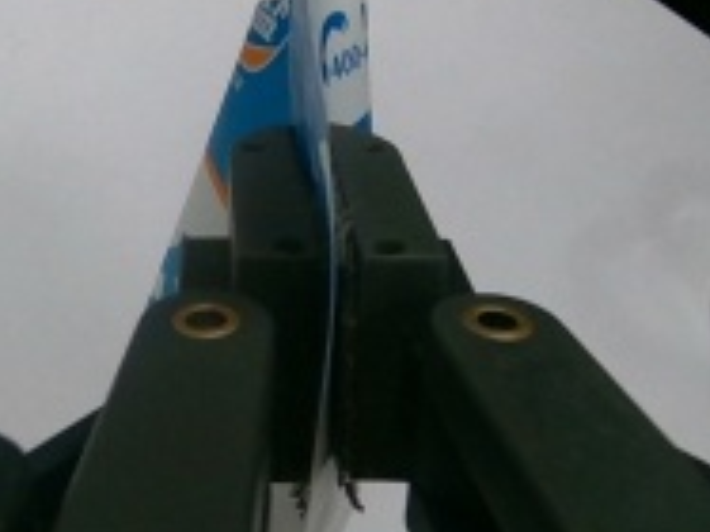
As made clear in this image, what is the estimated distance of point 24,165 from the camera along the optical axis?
0.285 m

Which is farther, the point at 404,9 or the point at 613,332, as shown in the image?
the point at 404,9

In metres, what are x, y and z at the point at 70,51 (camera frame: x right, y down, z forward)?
(-0.120, -0.091, 0.333)

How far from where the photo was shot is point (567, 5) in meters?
0.532

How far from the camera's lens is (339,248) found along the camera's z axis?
93mm

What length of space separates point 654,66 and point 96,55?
0.343 m

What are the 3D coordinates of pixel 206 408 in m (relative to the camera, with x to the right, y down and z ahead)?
(-0.012, 0.012, 0.067)

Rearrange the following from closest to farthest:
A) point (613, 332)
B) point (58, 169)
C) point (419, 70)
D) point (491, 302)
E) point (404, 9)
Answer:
point (491, 302), point (58, 169), point (613, 332), point (419, 70), point (404, 9)

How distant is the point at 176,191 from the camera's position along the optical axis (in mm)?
305

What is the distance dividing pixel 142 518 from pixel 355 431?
3.7cm

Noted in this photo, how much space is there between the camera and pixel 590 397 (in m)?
0.071

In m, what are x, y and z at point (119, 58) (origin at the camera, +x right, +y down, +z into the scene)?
(-0.101, -0.089, 0.341)

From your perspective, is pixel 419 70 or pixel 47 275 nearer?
pixel 47 275

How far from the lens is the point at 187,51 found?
1.189 ft

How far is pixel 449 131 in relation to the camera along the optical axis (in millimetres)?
395

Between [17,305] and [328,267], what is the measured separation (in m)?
0.191

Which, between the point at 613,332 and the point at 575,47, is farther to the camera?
the point at 575,47

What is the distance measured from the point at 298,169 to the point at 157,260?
7.25 inches

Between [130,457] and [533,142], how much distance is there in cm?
37.8

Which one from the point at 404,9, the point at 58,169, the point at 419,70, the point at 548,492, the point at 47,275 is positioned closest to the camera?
the point at 548,492

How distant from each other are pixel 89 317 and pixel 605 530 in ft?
0.733

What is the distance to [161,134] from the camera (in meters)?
0.322

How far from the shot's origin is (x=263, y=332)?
0.077 m
